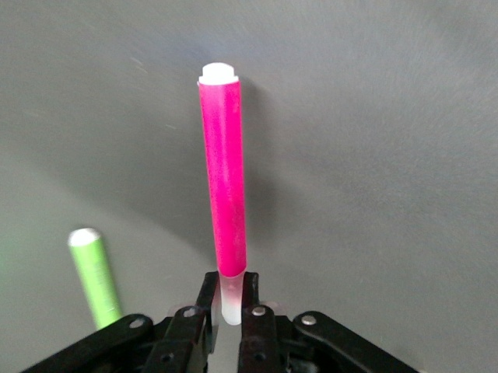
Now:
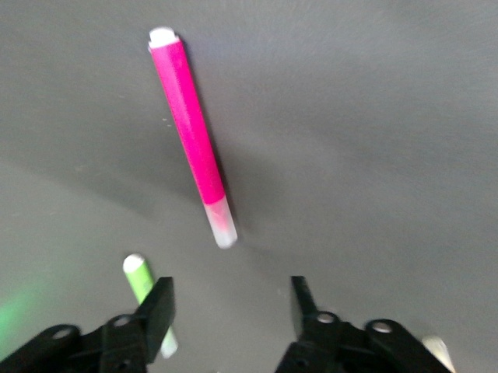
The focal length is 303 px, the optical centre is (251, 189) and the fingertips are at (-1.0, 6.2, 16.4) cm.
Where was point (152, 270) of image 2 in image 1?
[108, 249]
